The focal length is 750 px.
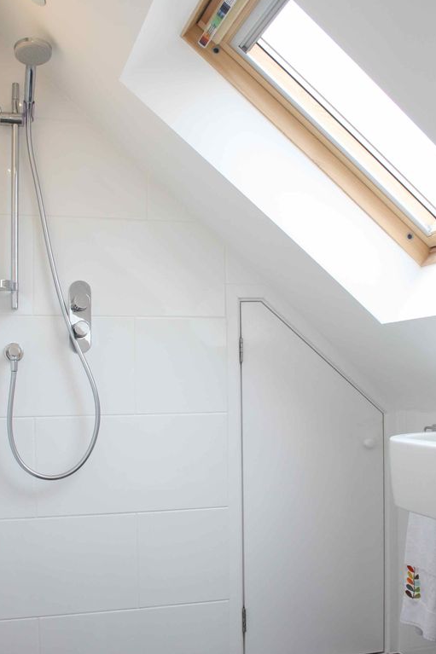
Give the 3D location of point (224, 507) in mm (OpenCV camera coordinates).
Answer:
(25, 657, 2686)

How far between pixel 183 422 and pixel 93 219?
0.78m

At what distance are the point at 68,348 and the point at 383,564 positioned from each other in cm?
145

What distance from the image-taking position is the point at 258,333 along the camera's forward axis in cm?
276

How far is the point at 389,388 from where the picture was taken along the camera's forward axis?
8.99ft

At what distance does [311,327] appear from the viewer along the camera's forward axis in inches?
110

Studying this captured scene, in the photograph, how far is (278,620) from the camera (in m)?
2.71

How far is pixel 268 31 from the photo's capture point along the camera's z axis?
215 centimetres

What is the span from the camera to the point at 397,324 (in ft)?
7.38

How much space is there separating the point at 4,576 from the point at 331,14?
197 cm

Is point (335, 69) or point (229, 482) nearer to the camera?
point (335, 69)

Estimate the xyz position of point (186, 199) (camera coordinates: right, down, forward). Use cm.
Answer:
(-11, -45, 265)

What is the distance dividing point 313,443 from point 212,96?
4.25 feet

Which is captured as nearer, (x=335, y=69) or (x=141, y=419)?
(x=335, y=69)

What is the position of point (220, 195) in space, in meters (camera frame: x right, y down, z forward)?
(0.01, -0.42, 2.42)

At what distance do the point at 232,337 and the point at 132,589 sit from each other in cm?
96

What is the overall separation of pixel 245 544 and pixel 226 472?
272 millimetres

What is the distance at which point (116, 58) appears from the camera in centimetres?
210

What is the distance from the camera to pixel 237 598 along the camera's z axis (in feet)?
8.75

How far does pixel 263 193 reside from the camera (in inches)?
90.7
